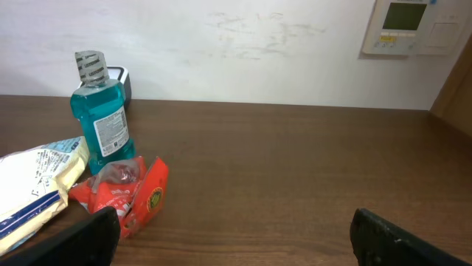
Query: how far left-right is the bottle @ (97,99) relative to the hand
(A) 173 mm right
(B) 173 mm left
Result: B
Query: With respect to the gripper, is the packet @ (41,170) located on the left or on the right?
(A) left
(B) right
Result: A
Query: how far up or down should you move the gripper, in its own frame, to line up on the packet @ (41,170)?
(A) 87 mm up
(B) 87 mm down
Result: B
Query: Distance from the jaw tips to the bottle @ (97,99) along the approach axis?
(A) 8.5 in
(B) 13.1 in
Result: A
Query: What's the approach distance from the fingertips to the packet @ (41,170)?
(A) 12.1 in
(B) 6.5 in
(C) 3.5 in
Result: B
